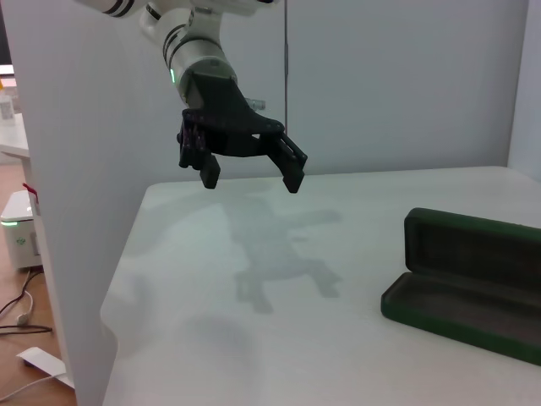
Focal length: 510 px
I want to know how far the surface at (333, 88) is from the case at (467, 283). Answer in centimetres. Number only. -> 40.7
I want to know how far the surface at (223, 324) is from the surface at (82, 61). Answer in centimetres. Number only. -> 46.2
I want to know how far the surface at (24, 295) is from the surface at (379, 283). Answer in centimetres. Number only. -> 189.0
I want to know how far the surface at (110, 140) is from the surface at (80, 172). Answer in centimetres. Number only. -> 6.7
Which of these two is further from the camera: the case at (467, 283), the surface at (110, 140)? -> surface at (110, 140)
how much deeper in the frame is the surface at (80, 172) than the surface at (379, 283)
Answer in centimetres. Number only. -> 27.0
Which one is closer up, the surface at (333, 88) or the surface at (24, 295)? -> surface at (333, 88)
